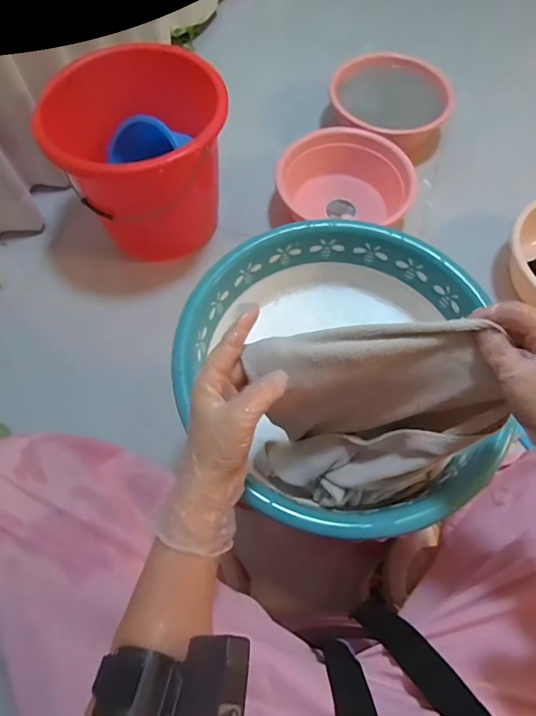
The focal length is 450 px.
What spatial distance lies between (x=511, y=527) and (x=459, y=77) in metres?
2.088

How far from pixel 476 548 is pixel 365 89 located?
3.606 ft

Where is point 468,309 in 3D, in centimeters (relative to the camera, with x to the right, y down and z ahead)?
(23.9, -5.8, 53.3)

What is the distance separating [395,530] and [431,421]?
10.7cm

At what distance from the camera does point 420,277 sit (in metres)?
0.568

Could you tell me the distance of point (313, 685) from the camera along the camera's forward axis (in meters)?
0.337

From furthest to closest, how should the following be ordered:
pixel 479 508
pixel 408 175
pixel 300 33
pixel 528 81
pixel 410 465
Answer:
pixel 528 81 > pixel 300 33 > pixel 408 175 > pixel 479 508 > pixel 410 465

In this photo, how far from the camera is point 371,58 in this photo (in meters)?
1.116

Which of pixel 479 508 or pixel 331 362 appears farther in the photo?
pixel 479 508

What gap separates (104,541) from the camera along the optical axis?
0.391 metres

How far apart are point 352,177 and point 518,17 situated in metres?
1.424

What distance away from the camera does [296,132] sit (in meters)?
1.932

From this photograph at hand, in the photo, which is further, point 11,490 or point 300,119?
point 300,119

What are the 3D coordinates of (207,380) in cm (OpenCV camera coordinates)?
(-4.8, 1.8, 35.3)

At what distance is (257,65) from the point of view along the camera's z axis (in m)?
1.736

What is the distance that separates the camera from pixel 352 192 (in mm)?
1067

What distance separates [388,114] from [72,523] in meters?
1.179

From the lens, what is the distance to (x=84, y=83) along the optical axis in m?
0.857

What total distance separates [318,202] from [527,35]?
153.1cm

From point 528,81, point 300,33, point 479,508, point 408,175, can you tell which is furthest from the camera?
point 528,81

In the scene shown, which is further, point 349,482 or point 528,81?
point 528,81

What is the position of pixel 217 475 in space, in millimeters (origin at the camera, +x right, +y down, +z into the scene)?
(-37, 85, 324)

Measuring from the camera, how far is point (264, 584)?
0.748 m
